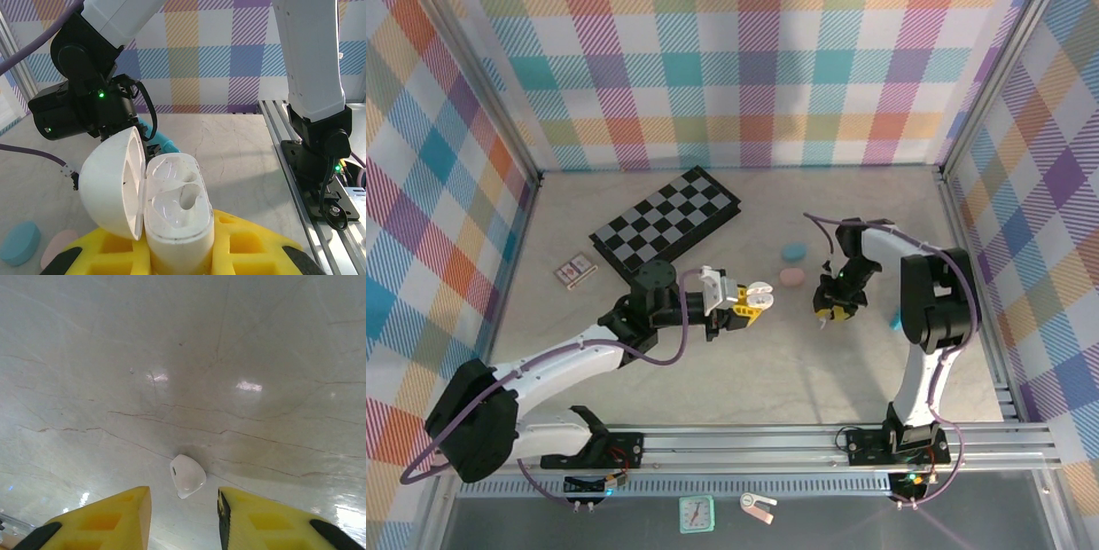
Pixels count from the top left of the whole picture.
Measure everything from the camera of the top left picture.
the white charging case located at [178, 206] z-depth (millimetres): 67
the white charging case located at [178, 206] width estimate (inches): 1.7
